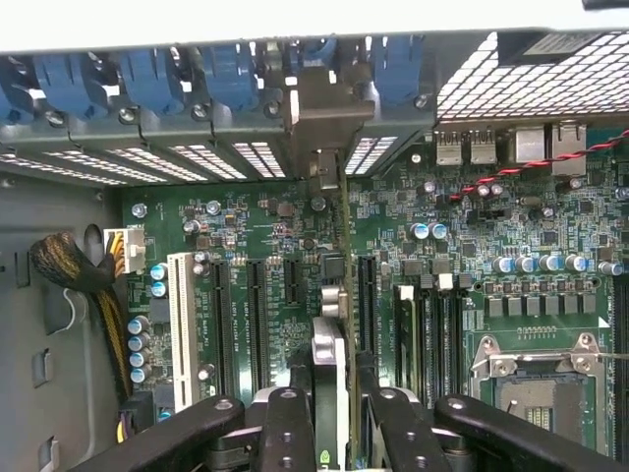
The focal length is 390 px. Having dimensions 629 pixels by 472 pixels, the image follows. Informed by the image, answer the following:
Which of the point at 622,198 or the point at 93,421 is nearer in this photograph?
the point at 93,421

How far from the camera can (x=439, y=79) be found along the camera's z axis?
107mm

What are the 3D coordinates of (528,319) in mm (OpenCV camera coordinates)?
(122, 44, 217)

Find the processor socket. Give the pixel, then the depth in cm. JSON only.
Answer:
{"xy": [536, 379], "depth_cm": 21.7}

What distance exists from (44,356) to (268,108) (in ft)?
0.475

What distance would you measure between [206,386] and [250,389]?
24 millimetres

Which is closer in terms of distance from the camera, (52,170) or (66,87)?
(66,87)

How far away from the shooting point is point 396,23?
0.066m

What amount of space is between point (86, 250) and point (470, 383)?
220 mm

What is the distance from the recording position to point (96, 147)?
11.7 cm

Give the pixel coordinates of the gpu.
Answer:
[330,339]

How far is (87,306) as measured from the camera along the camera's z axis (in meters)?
0.182

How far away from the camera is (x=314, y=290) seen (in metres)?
0.217

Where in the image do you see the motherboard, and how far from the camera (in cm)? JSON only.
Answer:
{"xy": [247, 226], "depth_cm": 21.7}

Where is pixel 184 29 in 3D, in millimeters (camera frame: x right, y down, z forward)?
(-22, -37, 66)

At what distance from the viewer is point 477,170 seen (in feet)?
0.696

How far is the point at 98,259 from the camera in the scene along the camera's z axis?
0.204 m

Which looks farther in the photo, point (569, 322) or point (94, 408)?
point (569, 322)

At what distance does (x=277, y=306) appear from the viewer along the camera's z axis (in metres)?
0.218

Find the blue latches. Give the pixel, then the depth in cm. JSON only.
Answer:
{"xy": [148, 75], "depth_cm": 9.2}

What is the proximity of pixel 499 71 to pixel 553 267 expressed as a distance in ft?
0.431
